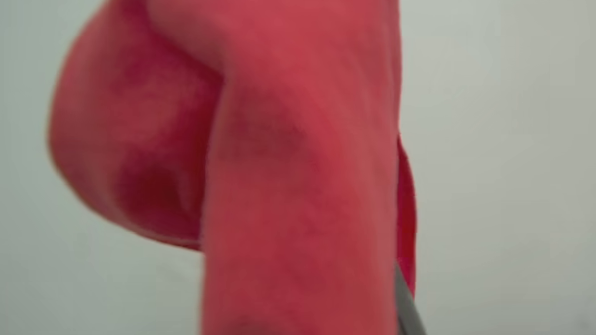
Please compare the spot at pixel x=8, y=228 and the spot at pixel x=519, y=124 and say which is nearer to the camera. Reply in plain English.
Of the spot at pixel x=8, y=228 and the spot at pixel x=519, y=124, the camera is closer to the spot at pixel x=8, y=228.

From this vantage point, how far off is the spot at pixel x=62, y=35? Reply in plain English.
Seen from the camera, the spot at pixel x=62, y=35 lies at a depth of 491 millimetres.

distance from the spot at pixel x=415, y=82 to the spot at pixel x=551, y=124? Reply in plain English.
The straight-line distance between the spot at pixel x=415, y=82 and the spot at pixel x=551, y=124 is 280 millimetres.

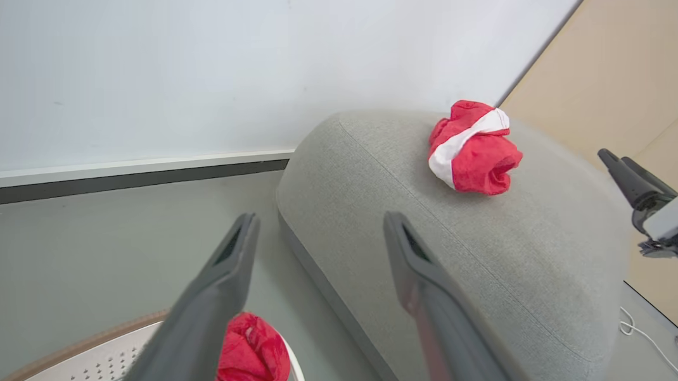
Please compare the spot at pixel x=314, y=354 and the spot at pixel x=530, y=306 and say which is nearer to the camera. Reply in plain English.
Of the spot at pixel x=314, y=354 and the spot at pixel x=530, y=306, the camera is closer to the spot at pixel x=530, y=306.

From this vantage point, how far off is the spot at pixel x=646, y=62? Reply in plain English.
Seen from the camera, the spot at pixel x=646, y=62 lies at a depth of 1146 millimetres.

distance from the spot at pixel x=502, y=95 to the spot at pixel x=314, y=354? Reply in plain English.
The straight-line distance between the spot at pixel x=502, y=95 and the spot at pixel x=314, y=354 is 1543 millimetres.

